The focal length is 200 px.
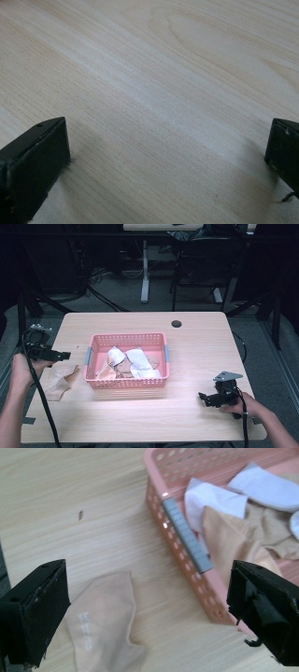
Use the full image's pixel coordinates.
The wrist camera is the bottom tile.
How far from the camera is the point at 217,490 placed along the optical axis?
11.61 inches

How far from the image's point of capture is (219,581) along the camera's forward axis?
0.599ft

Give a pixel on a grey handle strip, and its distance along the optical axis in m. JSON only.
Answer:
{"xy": [187, 536], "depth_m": 0.192}

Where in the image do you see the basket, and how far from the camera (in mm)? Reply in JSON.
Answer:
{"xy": [176, 548], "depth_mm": 258}

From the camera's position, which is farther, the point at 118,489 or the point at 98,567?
the point at 118,489

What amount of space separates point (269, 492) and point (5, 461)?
15.49 inches

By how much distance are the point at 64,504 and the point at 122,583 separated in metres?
0.141

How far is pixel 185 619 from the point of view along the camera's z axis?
25.3 centimetres

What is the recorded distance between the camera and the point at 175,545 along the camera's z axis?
0.839 feet

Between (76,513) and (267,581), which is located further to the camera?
(76,513)

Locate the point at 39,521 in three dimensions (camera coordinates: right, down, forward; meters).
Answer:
(-0.152, -0.054, 0.266)

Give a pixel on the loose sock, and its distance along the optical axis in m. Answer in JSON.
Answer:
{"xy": [103, 625], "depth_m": 0.237}

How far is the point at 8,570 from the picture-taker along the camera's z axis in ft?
0.791

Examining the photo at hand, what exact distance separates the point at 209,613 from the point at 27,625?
0.219 metres

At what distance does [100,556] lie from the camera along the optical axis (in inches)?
10.32

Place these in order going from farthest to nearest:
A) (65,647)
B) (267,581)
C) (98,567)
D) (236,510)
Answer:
(236,510) → (98,567) → (65,647) → (267,581)

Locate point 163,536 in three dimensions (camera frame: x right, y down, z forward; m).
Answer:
(0.018, -0.033, 0.283)

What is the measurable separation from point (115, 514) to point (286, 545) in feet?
0.751

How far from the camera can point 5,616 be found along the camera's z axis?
58 millimetres

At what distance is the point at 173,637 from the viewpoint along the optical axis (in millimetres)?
244
